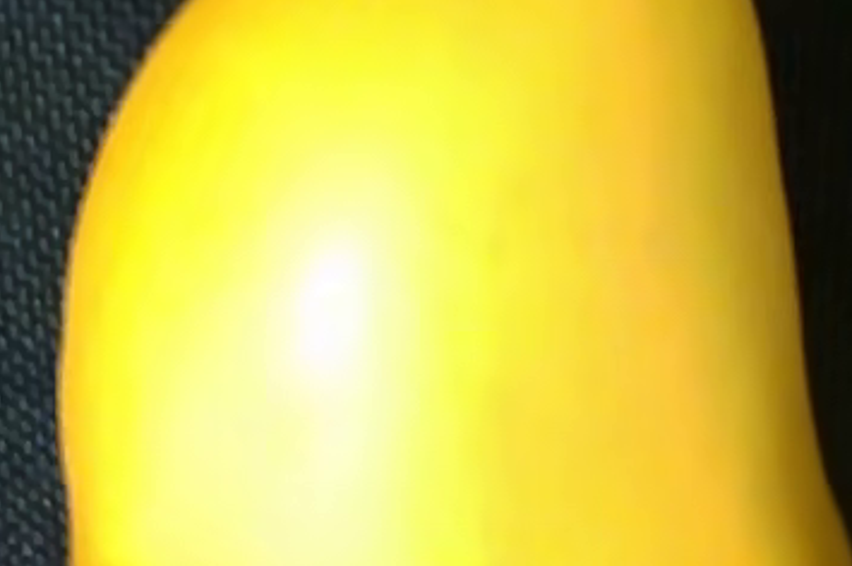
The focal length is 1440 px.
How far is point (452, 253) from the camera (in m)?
0.096
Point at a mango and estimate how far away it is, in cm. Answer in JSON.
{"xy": [445, 341], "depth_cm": 9.6}
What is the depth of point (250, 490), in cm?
9.9
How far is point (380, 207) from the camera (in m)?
0.097
